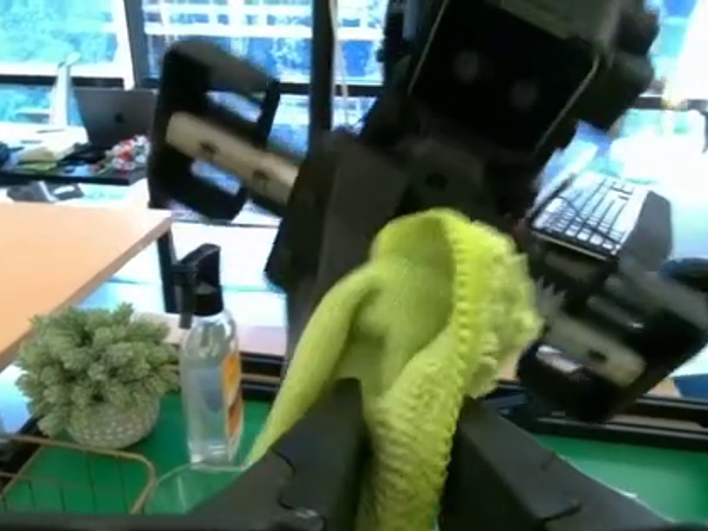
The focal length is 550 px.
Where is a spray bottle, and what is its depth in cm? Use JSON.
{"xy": [209, 358], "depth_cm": 47.9}
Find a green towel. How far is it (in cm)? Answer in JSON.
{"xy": [416, 328], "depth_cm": 10.1}
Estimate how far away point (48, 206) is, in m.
1.133
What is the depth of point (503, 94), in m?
0.156
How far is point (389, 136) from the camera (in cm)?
16.1
